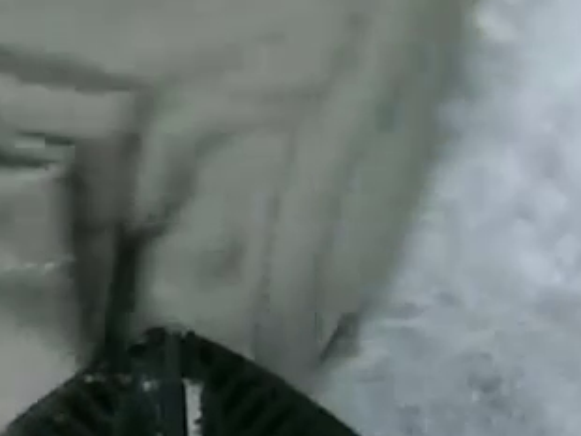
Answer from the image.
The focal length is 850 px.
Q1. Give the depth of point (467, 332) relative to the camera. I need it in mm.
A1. 139 mm

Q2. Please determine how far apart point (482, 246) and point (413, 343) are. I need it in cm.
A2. 1.9 cm

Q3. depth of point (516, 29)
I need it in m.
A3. 0.124 m

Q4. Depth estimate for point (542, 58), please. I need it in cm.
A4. 12.6 cm

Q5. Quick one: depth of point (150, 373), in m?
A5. 0.116 m

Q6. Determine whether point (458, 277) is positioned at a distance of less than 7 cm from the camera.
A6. no

